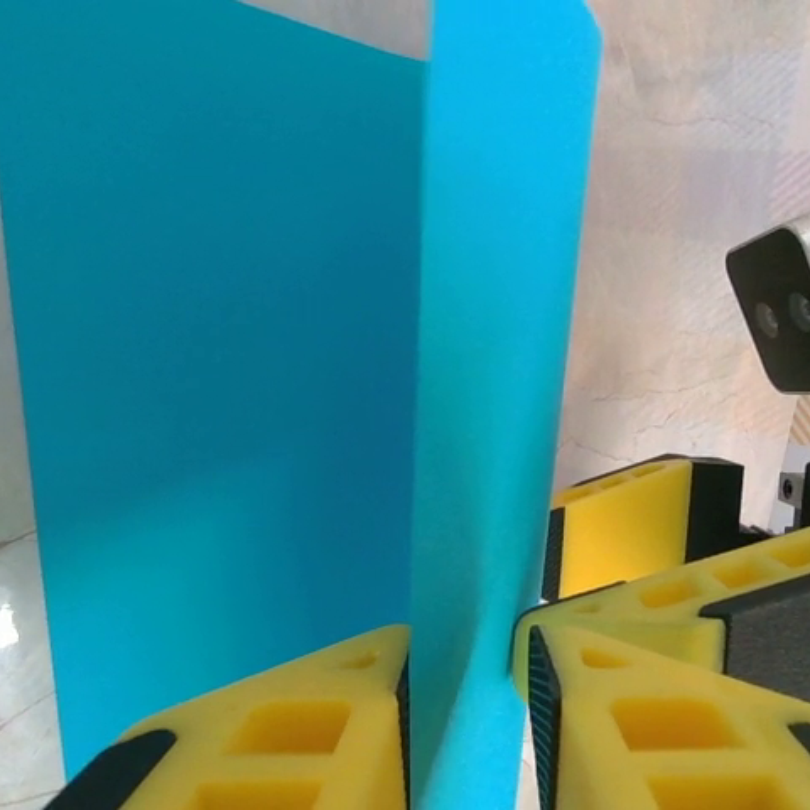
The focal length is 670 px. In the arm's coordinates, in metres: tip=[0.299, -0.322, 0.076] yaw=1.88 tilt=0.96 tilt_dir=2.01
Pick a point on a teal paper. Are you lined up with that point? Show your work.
Teal paper: at (206, 156)
Where the gripper would land if lowered vertically: (469, 653)
Error right in the image ≈ 0.005 m, ignoring height (the point only appears left of the landing spot because of the viewpoint)
Error up in the image ≈ 0.067 m
Image right, in the arm's axes = (cos(yaw), sin(yaw)) = (cos(1.88), sin(1.88)) = (-0.304, 0.953)
Image up, in the arm's axes = (-sin(yaw), cos(yaw)) = (-0.953, -0.304)
Move = error right × image right + error up × image up = 0.005 × (-0.304, 0.953) + 0.067 × (-0.953, -0.304) = (-0.065, -0.016) m
New position = tip + move = (0.299, -0.322) + (-0.065, -0.016) = (0.234, -0.338) m
Length of the move = √((-0.065)² + (-0.016)²) = 0.067 m
Lined up (within 0.02 m)? 0.067 ≥ 0.02, so no
